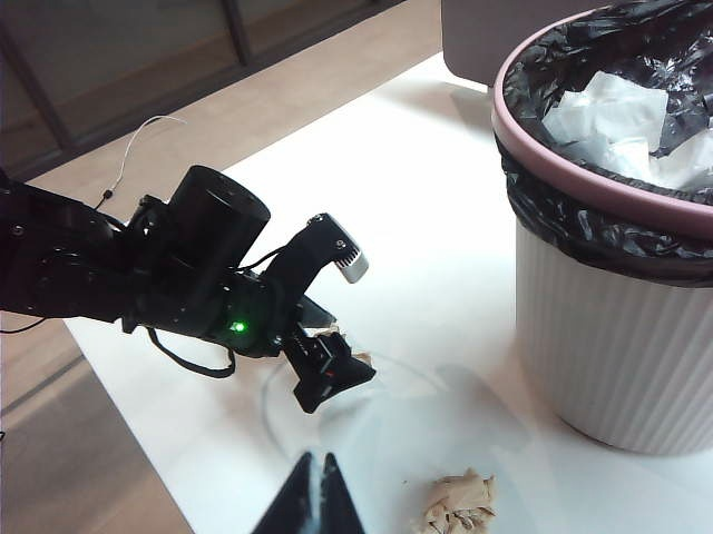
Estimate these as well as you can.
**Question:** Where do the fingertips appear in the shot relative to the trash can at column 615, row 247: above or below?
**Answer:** Below.

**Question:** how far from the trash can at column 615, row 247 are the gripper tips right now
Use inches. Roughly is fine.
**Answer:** 7 in.

